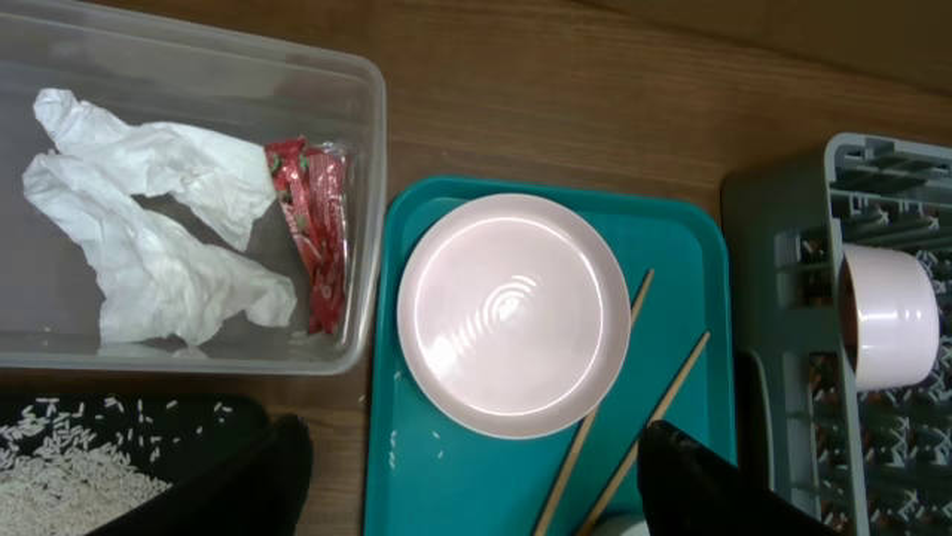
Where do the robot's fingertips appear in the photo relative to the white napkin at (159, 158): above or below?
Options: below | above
below
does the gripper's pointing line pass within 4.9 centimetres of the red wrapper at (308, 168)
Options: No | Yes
No
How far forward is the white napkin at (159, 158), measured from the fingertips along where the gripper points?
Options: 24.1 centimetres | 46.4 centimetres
24.1 centimetres
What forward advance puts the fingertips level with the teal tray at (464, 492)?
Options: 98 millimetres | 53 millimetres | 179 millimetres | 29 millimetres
179 millimetres
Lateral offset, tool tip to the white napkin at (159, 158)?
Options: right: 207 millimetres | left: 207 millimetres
left: 207 millimetres
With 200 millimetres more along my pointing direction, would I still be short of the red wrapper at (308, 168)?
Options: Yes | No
Yes
